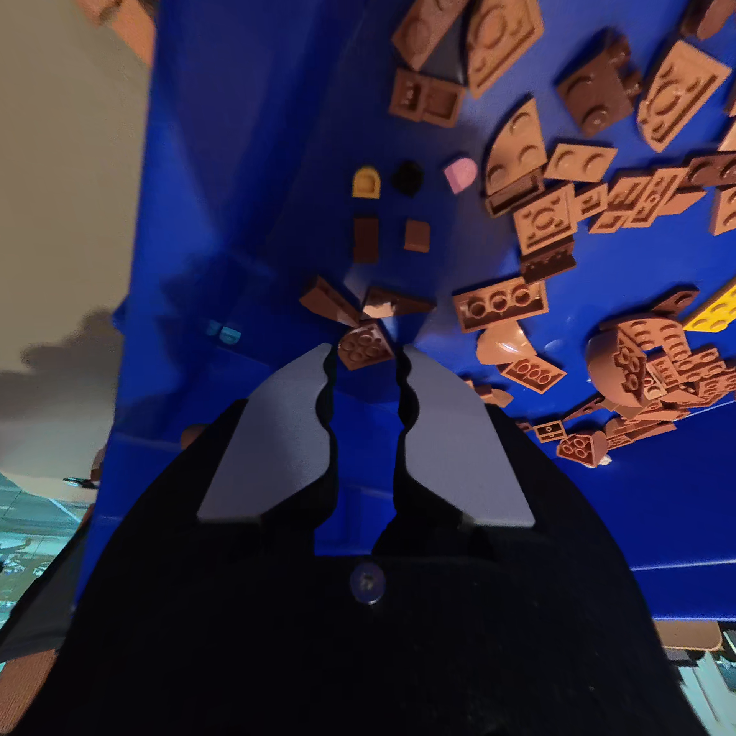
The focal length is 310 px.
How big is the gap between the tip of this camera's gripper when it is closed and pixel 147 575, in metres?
0.108

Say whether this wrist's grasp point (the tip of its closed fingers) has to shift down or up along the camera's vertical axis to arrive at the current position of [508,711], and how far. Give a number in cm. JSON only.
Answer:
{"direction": "down", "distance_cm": 5.1}

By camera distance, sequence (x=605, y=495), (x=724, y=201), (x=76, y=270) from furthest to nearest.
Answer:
(x=605, y=495)
(x=76, y=270)
(x=724, y=201)

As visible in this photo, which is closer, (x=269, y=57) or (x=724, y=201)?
(x=269, y=57)

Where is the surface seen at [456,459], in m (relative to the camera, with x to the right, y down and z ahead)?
(0.022, 0.022, 0.076)

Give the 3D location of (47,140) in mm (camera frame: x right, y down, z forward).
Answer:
(-87, -62, 84)

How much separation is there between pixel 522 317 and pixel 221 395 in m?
0.130

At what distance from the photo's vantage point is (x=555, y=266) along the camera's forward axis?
106mm

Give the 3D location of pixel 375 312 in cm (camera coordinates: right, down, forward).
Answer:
(0.3, -2.2, 12.5)

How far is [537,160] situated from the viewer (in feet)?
0.270

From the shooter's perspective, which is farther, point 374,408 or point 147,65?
point 374,408

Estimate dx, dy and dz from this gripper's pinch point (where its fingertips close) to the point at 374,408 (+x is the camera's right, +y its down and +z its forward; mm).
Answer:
(5, 33, 43)

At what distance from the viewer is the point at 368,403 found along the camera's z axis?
0.185m

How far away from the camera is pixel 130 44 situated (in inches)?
2.55

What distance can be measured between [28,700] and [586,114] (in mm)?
1679

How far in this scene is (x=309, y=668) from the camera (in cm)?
4.1

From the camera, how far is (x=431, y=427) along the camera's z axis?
0.085m

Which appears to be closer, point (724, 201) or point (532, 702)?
point (532, 702)

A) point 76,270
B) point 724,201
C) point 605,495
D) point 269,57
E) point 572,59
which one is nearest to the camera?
point 269,57

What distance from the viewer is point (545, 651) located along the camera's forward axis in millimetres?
43

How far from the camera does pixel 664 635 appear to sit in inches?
48.55

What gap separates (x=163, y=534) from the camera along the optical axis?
0.059 metres

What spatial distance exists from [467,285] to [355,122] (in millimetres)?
65

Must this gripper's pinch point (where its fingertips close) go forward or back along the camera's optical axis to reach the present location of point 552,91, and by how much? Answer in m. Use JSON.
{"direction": "back", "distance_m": 0.069}

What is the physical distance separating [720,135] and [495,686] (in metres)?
0.135

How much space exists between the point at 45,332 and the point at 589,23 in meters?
0.218

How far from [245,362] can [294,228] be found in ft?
0.243
